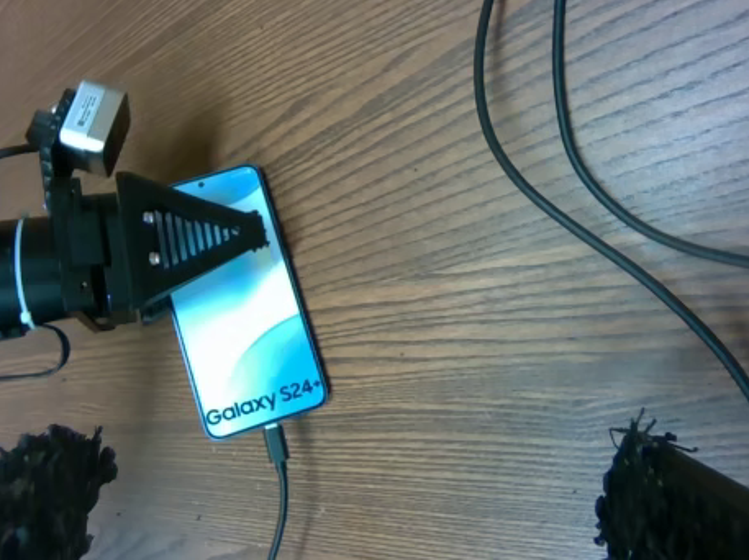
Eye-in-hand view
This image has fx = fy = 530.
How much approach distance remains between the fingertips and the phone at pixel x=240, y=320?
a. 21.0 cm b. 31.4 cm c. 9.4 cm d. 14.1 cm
a
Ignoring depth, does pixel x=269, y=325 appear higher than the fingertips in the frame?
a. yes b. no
a
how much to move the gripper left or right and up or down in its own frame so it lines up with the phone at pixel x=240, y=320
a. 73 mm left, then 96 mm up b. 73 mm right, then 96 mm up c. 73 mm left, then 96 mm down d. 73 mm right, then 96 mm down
c
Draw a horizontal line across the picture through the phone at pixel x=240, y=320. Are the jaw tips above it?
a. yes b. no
b
